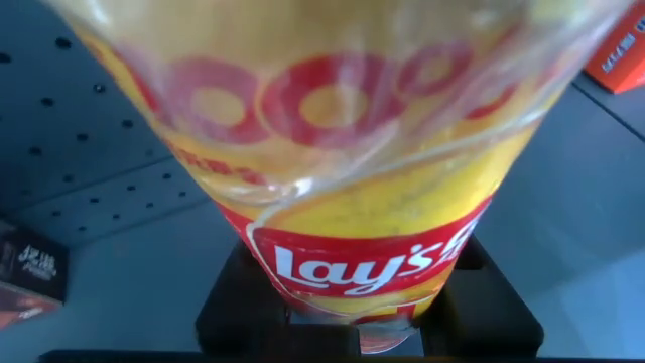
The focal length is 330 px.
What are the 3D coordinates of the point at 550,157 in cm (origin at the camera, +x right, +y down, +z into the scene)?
(18.6, -2.3, 26.5)

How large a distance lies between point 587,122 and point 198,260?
1.098 ft

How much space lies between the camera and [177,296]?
0.215 metres

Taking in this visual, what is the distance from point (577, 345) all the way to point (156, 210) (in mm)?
286

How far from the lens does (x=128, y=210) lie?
23.1cm

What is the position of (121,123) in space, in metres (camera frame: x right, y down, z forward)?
(-0.110, -0.035, 0.183)

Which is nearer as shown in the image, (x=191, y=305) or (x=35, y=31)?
(x=35, y=31)

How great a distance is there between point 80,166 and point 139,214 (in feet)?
0.186

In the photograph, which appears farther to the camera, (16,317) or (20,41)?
(16,317)

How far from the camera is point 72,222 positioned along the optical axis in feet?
0.722

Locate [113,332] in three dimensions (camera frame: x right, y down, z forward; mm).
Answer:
(-130, 92, 206)

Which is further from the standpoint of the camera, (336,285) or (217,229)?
(217,229)

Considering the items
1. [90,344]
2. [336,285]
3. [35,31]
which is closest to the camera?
[336,285]

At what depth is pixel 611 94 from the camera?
295 millimetres

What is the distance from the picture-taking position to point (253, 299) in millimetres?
75

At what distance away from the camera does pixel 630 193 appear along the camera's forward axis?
0.811 ft

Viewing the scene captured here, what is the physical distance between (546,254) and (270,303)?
220 mm

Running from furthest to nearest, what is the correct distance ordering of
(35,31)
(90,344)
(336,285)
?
(90,344)
(35,31)
(336,285)

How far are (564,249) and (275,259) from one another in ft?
0.783

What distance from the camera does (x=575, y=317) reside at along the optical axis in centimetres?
20.0

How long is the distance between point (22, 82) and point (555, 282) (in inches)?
12.24

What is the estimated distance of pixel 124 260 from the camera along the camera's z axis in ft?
0.751

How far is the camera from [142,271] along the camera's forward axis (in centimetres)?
22.5
